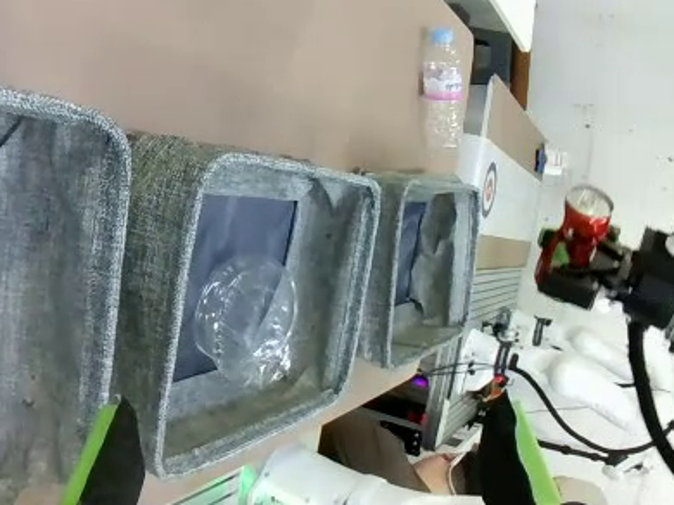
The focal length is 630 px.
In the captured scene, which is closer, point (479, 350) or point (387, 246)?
point (387, 246)

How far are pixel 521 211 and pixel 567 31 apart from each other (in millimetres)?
1477

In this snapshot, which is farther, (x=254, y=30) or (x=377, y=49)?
(x=377, y=49)

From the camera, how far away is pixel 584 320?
8.534ft

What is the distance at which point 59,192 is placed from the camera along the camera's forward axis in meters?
0.31

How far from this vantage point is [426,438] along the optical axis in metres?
1.99

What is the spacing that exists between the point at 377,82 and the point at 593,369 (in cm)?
155.9

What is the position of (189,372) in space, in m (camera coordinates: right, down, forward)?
(-0.122, 0.100, 0.506)

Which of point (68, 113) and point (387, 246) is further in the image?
point (387, 246)

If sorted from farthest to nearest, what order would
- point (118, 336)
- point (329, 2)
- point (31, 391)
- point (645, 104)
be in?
1. point (645, 104)
2. point (329, 2)
3. point (118, 336)
4. point (31, 391)

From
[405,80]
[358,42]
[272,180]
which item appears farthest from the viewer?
[405,80]

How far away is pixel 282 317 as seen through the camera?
0.60m

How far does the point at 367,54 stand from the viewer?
2.251 ft

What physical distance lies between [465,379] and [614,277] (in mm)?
1428

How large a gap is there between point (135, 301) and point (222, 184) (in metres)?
0.15

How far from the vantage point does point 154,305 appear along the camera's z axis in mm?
366

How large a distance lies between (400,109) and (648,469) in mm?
1967

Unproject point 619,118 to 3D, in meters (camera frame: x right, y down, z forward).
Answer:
(1.584, -0.736, 3.210)

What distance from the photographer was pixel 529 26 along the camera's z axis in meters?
1.47

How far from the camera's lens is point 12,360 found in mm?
332

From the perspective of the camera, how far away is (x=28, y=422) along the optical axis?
1.097 ft

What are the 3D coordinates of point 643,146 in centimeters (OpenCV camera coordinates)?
(169.3, -57.5, 314.1)

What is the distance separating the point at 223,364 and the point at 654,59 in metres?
3.35
